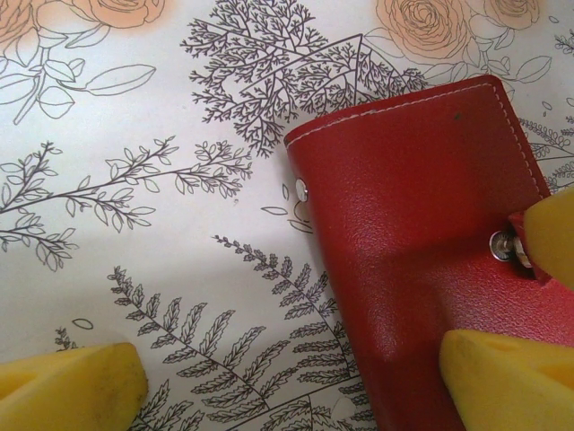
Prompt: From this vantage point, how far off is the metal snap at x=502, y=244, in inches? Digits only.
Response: 3.9

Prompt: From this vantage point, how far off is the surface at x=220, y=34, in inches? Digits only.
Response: 4.4

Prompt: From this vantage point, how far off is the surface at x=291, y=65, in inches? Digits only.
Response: 4.6

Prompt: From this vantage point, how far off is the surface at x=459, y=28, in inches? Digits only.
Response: 5.2

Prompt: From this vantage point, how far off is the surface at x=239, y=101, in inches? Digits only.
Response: 4.3

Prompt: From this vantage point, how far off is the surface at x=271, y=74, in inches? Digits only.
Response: 4.5

